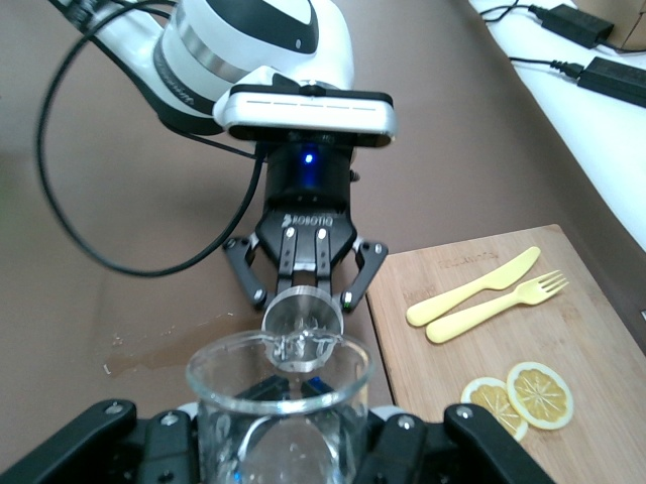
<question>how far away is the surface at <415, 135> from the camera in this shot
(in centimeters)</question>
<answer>58.5 centimeters</answer>
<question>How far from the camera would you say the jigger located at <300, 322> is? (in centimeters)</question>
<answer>25.4 centimeters</answer>
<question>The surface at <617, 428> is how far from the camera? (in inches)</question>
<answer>13.2 inches</answer>
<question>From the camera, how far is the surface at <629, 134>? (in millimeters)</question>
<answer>562 millimeters</answer>
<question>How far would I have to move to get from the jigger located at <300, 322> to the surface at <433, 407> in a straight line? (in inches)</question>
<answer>7.1 inches</answer>
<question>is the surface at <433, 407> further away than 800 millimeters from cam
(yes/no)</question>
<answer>No</answer>
